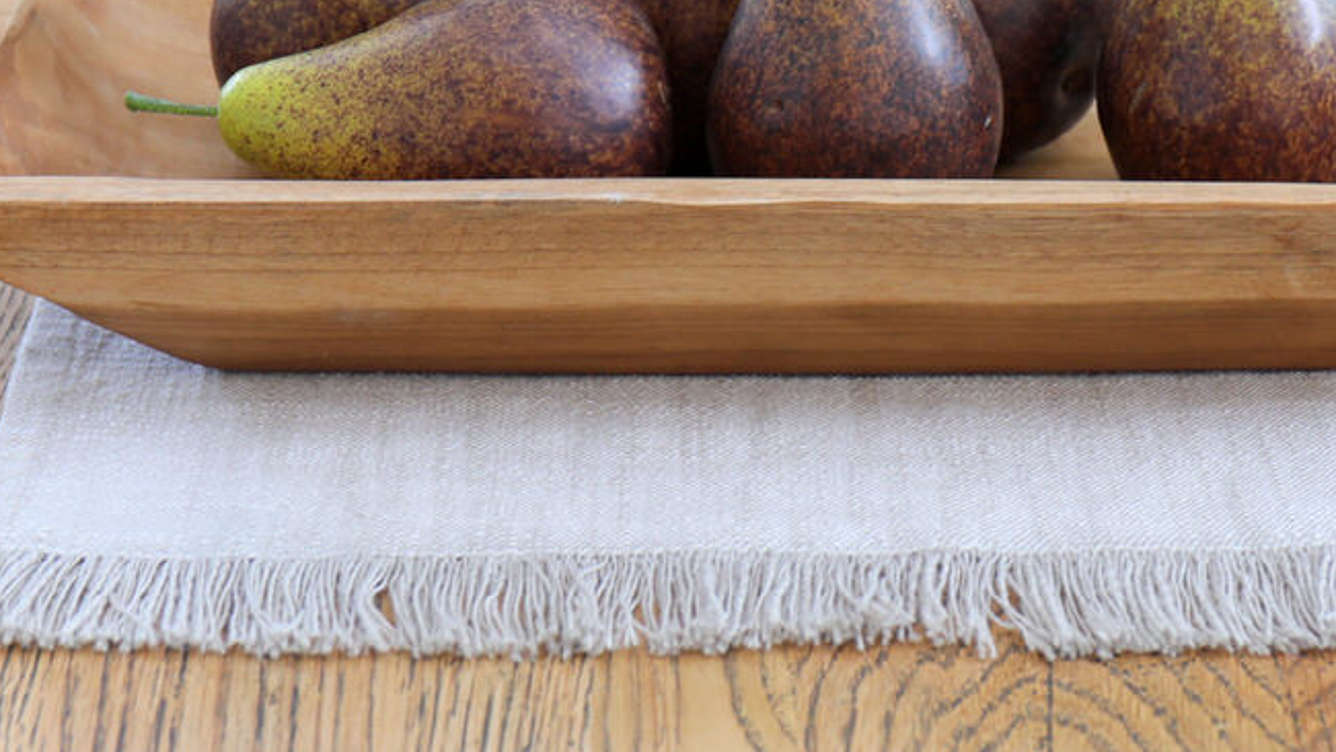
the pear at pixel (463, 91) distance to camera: 87 cm
